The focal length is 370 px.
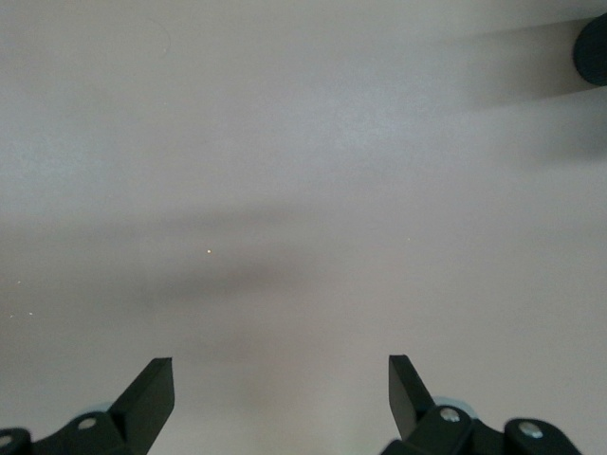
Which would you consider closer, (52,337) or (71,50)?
(71,50)

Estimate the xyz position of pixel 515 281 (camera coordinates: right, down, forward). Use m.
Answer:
(0.334, 0.083, 0.581)

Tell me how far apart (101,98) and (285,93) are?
270 mm

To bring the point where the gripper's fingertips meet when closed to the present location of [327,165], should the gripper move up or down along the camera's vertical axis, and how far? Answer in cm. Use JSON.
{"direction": "up", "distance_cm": 15.5}

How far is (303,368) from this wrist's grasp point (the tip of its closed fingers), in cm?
47.8

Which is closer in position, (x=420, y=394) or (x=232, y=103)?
(x=420, y=394)

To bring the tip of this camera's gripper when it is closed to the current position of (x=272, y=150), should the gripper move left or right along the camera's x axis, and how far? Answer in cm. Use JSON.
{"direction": "left", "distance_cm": 3.8}

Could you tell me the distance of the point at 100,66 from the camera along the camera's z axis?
52.6cm

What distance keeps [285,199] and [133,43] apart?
1.022 feet

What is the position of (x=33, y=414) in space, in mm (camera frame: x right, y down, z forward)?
(-469, 321, 628)

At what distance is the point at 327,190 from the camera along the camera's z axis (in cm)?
55.6

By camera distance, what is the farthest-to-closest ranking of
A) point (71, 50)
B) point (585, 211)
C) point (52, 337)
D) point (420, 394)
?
point (52, 337)
point (585, 211)
point (71, 50)
point (420, 394)

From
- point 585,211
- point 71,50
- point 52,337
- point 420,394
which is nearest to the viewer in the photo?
point 420,394

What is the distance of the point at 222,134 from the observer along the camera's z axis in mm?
542

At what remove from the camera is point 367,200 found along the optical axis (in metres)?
0.559

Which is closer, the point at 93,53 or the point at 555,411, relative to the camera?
the point at 93,53

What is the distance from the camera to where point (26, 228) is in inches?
22.35

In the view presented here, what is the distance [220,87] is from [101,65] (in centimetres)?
17.4

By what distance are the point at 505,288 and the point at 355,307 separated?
243 mm

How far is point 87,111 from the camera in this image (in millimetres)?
537

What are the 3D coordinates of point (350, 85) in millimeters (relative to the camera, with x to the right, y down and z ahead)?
(64, -207, 529)

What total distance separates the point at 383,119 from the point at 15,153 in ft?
1.814

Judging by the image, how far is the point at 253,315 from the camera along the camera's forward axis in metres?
0.593

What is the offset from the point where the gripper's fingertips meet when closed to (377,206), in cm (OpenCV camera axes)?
(12.1, -9.5, 39.7)

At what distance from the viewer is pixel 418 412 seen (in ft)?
0.376

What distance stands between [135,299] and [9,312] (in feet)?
0.686

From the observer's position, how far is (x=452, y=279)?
0.580m
